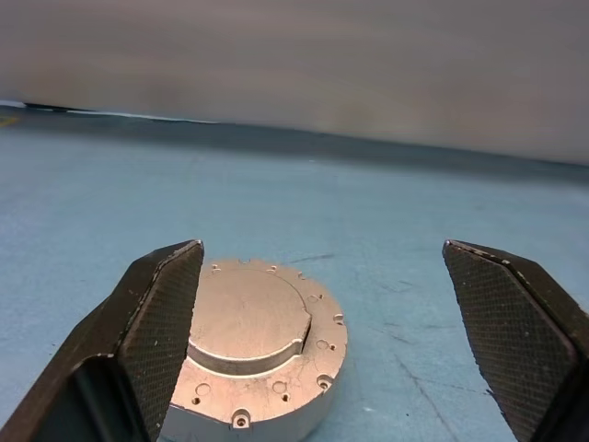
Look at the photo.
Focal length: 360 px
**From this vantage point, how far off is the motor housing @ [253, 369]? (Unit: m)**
0.142 m

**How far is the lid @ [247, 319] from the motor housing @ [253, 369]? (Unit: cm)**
2.3 cm

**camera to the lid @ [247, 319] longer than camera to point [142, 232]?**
no

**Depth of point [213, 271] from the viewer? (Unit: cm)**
18.6 cm

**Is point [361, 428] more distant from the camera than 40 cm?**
no

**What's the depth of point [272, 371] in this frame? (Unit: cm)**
14.6 cm

